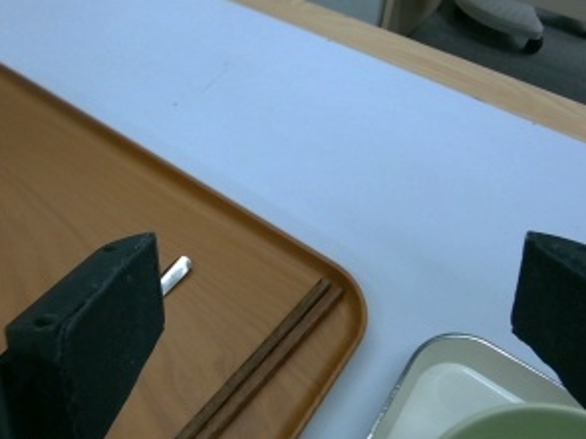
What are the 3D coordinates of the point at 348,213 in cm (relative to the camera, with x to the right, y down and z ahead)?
(3.6, -0.4, 27.6)

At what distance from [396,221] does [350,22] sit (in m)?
0.305

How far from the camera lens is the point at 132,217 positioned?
0.262m

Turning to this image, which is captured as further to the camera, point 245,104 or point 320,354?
point 245,104

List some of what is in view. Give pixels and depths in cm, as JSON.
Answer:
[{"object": "pale green cup", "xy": [517, 436], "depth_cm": 14.2}, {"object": "dish", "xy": [438, 386], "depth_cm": 20.5}]

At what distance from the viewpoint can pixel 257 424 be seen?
18.9cm

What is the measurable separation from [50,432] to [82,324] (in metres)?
0.016

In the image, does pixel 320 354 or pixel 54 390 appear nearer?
pixel 54 390

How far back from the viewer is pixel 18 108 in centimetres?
32.4

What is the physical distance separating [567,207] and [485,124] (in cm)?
9.3

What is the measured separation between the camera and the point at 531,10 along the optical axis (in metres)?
1.613

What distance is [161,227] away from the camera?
258 mm

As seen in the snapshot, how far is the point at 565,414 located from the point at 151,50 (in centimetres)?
39.5

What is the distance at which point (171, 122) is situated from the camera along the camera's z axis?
32.7 cm

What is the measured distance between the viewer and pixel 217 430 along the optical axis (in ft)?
0.610

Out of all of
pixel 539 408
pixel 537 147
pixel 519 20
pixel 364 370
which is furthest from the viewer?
pixel 519 20

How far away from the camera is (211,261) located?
244 millimetres

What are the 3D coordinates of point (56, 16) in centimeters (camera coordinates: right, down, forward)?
(-22.9, -19.6, 42.1)
